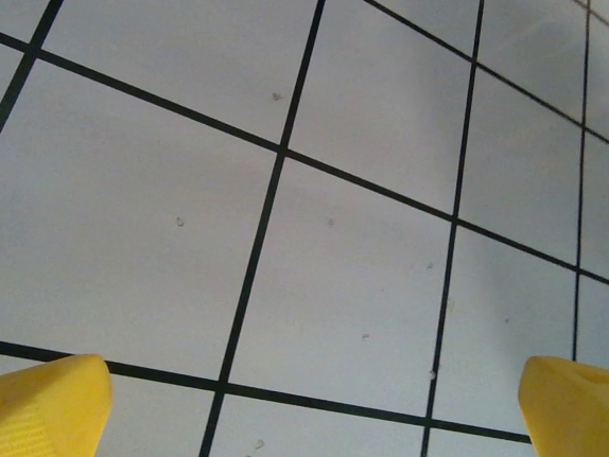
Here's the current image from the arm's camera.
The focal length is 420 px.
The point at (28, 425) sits 69 millimeters from the camera.
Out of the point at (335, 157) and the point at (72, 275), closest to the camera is the point at (72, 275).
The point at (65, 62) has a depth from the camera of 154 millimeters.
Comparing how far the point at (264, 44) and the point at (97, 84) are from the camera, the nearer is the point at (97, 84).
